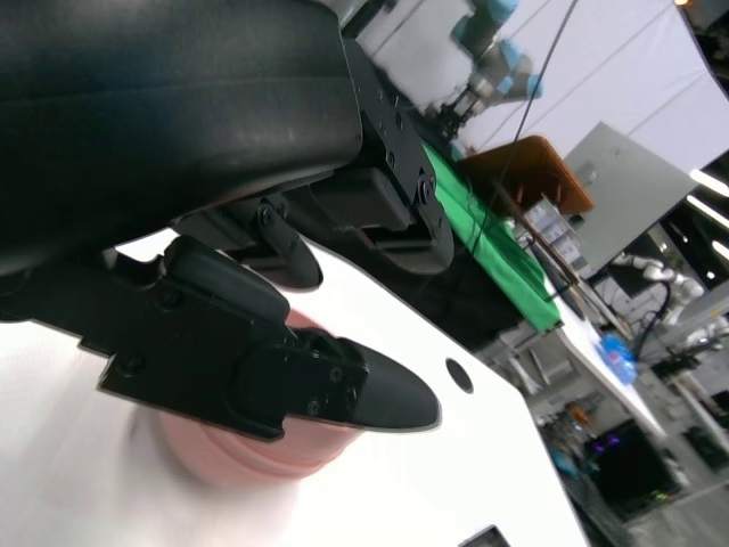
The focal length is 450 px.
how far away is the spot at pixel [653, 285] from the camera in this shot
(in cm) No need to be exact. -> Around 291 centimetres.
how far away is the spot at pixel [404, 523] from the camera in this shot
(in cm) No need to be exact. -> Around 37 centimetres.
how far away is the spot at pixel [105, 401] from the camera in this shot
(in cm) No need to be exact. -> Around 25 centimetres.
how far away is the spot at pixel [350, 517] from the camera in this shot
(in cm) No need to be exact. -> Around 33 centimetres.
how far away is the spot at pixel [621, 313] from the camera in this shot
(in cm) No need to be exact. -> Around 376 centimetres.
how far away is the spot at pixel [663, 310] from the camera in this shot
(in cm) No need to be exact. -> Around 288 centimetres.
